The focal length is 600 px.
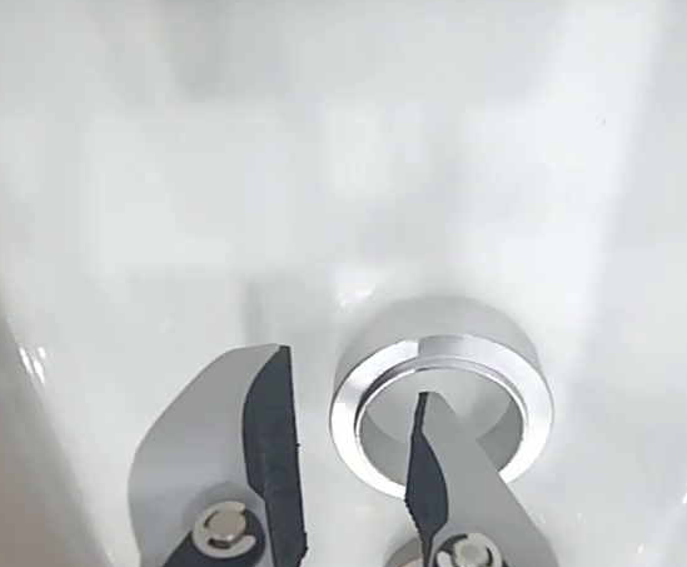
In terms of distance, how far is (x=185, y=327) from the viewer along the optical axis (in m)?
0.139

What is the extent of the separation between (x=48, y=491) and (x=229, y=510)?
0.344 ft

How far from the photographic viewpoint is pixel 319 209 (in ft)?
0.411

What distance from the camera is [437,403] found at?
0.392ft

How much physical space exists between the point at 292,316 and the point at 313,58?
0.169 feet

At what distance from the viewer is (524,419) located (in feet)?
0.426

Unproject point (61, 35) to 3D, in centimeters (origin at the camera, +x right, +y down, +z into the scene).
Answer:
(-5.0, -4.3, 11.4)

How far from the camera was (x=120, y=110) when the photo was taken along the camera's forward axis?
11.9cm

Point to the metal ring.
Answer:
(517,374)

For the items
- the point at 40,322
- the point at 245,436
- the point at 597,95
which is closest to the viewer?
the point at 245,436

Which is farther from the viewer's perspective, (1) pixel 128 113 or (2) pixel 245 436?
(1) pixel 128 113

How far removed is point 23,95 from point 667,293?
5.29 inches

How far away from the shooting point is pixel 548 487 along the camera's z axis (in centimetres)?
15.4

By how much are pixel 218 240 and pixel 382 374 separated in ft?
0.146

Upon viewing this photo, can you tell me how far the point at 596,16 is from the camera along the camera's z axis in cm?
10.8

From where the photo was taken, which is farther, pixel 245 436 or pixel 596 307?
pixel 596 307

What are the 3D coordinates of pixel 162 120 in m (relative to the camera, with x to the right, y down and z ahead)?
(-0.034, -0.030, 0.120)

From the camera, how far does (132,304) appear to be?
13.7 centimetres
